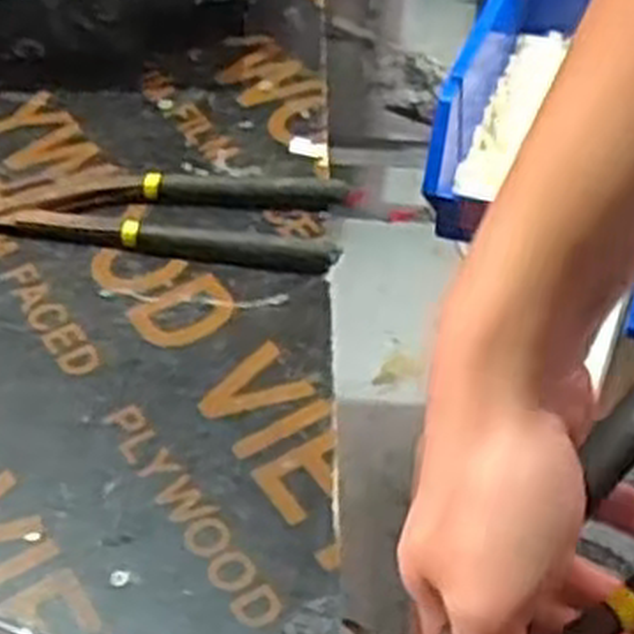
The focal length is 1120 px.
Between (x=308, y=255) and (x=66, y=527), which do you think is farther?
(x=308, y=255)

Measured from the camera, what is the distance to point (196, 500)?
0.515 meters

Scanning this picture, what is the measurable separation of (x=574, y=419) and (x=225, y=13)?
50.6 cm

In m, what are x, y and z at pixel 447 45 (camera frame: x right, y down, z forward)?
(0.228, -0.480, 2.084)

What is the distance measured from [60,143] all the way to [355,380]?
2.769ft

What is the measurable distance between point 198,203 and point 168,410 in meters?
0.155

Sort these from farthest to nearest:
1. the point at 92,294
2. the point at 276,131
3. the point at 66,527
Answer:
the point at 276,131 > the point at 92,294 > the point at 66,527

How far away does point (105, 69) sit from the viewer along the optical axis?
2.582 feet

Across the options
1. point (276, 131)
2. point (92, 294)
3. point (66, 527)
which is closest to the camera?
point (66, 527)

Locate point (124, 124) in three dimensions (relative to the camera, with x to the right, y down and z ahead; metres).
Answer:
(-0.125, -0.123, 0.733)

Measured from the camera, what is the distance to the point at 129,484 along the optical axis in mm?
522

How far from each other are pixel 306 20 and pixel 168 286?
10.87 inches

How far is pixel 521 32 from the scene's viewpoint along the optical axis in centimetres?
90.3

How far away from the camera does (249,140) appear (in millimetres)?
709

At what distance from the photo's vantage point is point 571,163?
1.083 ft

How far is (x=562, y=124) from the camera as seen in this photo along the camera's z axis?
33.7 centimetres

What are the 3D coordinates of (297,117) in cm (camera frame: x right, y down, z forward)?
(-1.4, -12.4, 72.3)

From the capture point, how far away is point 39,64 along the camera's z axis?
2.560ft

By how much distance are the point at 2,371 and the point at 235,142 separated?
0.723ft

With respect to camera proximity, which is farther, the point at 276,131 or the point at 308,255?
the point at 276,131

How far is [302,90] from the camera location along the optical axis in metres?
0.743

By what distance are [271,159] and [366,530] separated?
74.9cm

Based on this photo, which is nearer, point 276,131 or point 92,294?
point 92,294
